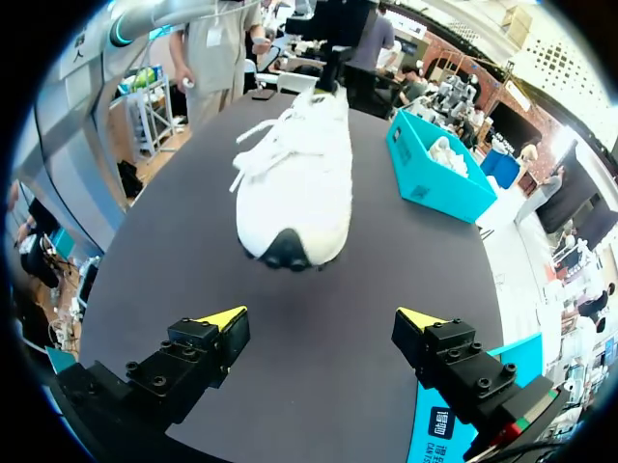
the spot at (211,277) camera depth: 29.0 cm
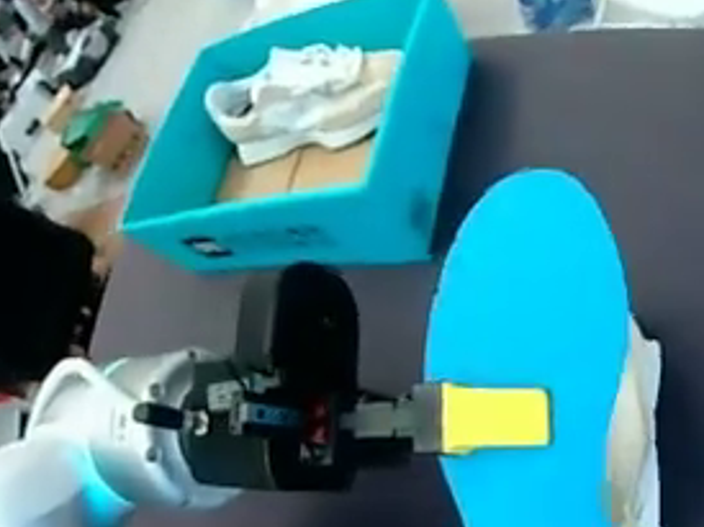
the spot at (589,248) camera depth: 21.1 cm
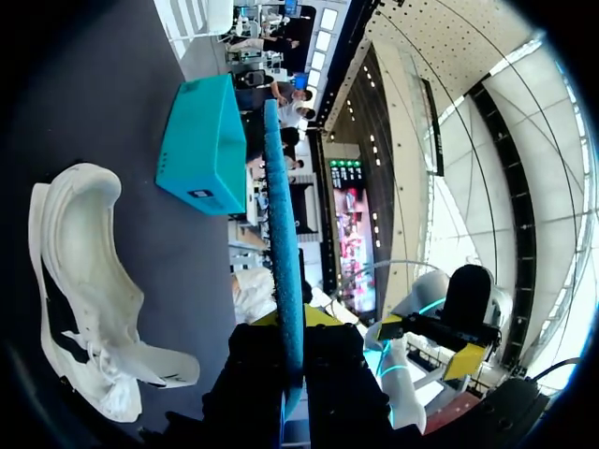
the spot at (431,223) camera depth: 454.0 cm
